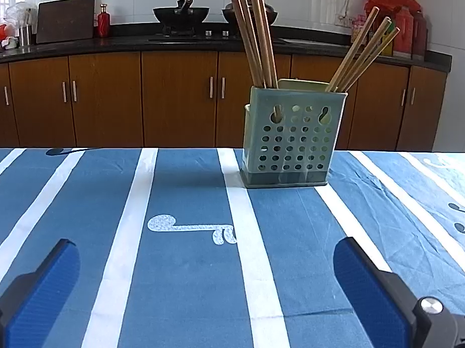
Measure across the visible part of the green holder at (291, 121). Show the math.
Real size ≈ 16.0 cm
Edges: (290, 186), (297, 79)
Size in the image = sqrt((297 - 290)^2 + (186 - 79)^2) = 107 px
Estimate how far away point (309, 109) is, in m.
0.40
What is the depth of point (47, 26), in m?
1.79
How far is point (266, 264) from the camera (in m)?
0.30
